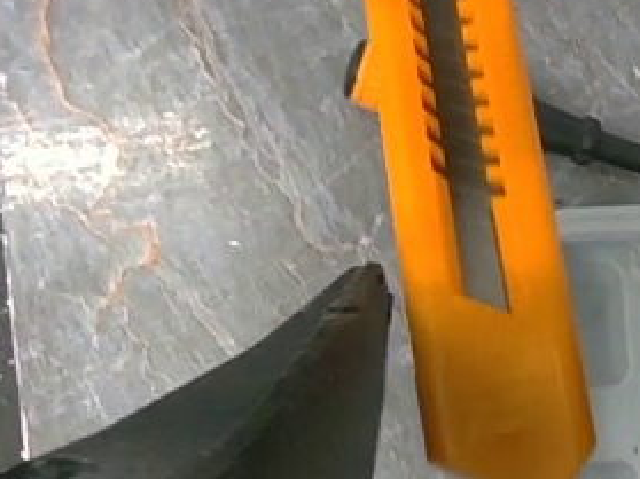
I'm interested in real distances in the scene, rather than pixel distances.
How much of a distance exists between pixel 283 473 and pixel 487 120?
0.225ft

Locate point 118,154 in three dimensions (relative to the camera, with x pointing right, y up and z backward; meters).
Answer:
(-0.057, 0.026, -0.313)

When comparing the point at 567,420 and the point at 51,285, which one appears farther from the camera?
the point at 51,285

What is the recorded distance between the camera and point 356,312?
0.124 metres

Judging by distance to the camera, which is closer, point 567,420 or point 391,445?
point 567,420

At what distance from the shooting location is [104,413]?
0.987 feet

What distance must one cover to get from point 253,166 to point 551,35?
0.104 meters

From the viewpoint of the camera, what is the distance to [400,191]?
0.460ft

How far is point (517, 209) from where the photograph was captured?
0.135 metres

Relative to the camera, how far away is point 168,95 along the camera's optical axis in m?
0.315

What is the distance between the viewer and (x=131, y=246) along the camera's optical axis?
0.308m

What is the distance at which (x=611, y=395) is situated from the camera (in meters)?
0.285

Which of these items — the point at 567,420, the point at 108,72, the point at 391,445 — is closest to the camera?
the point at 567,420

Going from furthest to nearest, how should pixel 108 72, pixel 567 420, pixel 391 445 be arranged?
pixel 108 72, pixel 391 445, pixel 567 420

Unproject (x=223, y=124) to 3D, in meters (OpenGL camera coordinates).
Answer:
(-0.027, 0.035, -0.313)

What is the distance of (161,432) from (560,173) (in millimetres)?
235

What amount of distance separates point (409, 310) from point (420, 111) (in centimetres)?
3.0

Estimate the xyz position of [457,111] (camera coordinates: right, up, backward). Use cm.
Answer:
(2.0, 1.9, -14.5)

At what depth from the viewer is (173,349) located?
0.303 metres

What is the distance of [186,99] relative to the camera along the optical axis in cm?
31.5

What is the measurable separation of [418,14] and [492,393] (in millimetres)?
61

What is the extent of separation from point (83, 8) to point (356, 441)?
0.758ft
